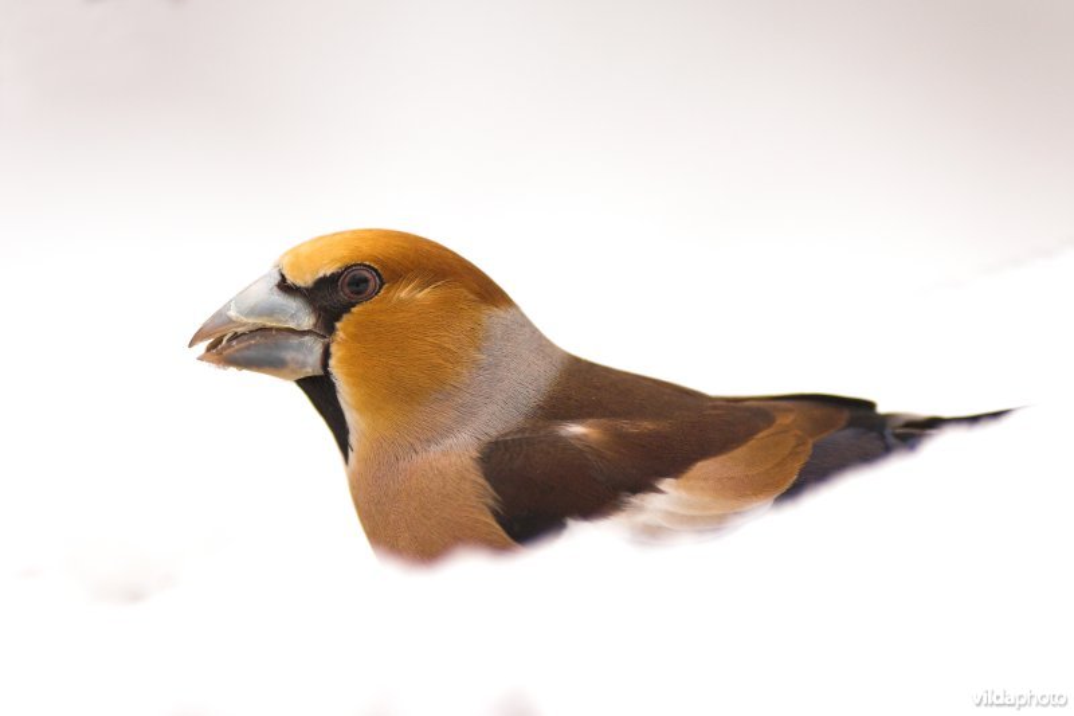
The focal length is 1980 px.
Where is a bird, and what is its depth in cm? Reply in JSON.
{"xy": [518, 411], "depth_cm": 40.4}
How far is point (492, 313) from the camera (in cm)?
40.7
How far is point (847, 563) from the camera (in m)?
0.396
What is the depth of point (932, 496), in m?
0.409
